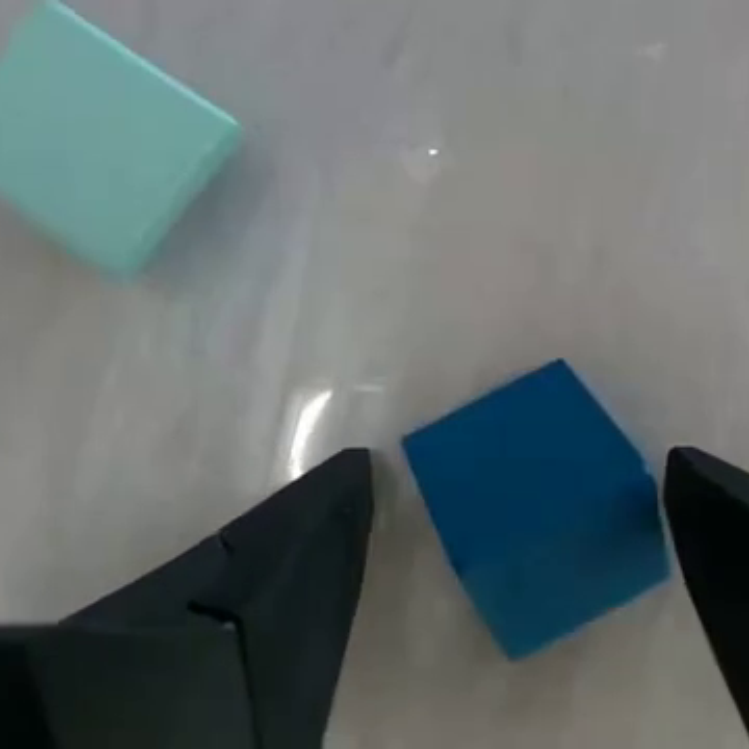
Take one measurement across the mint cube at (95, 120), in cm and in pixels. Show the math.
Real size ≈ 2.9 cm
Edges: (25, 215), (142, 59)
Apparent size = sqrt((142 - 25)^2 + (215 - 59)^2) = 195 px
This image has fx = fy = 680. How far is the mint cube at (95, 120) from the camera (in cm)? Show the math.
Distance = focal length * real size / apparent size = 680 * 2.9 / 195 = 10.1 cm
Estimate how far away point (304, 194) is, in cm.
11.6
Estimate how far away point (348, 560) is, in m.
0.091
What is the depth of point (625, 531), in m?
0.103
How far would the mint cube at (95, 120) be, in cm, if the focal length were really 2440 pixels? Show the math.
Distance = focal length * real size / apparent size = 2440 * 2.9 / 195 = 36.3 cm
